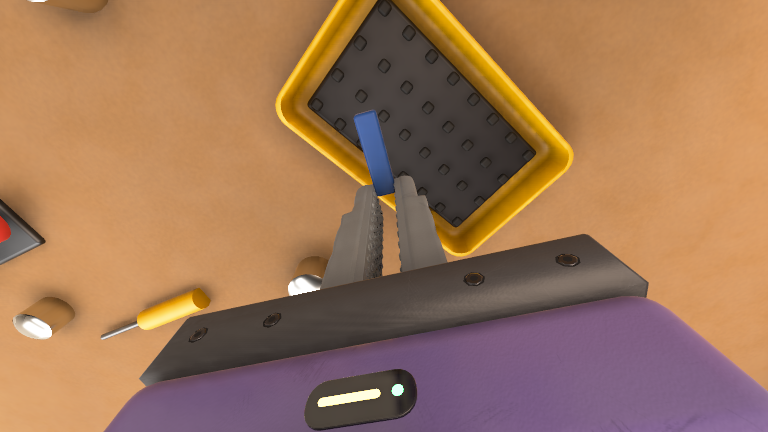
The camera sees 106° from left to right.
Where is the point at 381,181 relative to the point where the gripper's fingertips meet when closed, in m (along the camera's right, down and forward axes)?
(-0.004, -0.009, -0.010)

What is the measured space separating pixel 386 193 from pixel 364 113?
0.158 ft

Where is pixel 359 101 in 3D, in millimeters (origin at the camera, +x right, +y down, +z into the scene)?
(-22, -104, 265)

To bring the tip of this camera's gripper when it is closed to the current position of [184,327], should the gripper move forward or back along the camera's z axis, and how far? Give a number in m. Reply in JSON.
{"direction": "back", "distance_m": 0.105}

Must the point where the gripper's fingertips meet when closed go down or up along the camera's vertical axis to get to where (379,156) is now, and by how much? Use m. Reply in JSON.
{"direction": "up", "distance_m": 0.023}

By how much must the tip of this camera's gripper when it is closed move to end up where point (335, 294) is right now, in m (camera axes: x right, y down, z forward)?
(-0.015, 0.032, -0.110)

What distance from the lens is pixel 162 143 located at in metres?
0.296

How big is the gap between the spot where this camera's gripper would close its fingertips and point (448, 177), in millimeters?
135

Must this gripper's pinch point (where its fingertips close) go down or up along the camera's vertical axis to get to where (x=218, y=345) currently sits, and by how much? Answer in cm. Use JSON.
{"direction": "down", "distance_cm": 4.2}

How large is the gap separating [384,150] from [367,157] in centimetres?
1.1

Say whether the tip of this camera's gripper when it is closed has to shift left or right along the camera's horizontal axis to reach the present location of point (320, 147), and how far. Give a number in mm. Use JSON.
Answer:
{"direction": "left", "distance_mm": 60}

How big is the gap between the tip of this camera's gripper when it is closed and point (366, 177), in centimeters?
10.7

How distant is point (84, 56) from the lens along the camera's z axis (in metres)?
0.262

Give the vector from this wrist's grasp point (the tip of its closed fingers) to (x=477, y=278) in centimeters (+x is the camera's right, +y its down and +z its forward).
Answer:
(1.9, 2.6, -11.9)

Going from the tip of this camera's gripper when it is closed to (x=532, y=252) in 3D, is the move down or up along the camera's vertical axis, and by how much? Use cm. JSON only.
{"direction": "down", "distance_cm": 2.0}

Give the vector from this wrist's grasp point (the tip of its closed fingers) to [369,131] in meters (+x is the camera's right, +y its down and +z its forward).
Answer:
(-0.011, -0.036, -0.023)

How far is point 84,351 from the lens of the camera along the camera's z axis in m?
0.428

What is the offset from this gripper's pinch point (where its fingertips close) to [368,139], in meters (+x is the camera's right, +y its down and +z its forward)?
(-0.012, -0.032, -0.021)

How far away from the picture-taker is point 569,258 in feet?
0.212

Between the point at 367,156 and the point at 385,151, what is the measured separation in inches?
0.43
